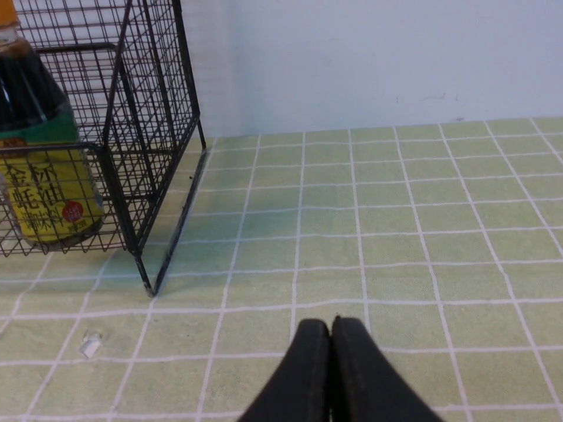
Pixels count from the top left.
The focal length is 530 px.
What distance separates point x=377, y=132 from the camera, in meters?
0.57 meters.

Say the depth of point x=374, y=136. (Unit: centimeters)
56 centimeters.

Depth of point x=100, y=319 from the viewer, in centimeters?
37 centimeters.

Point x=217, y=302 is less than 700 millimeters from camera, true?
Yes.

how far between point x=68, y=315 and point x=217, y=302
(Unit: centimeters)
10 centimeters.

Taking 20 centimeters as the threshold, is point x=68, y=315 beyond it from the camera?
Yes.

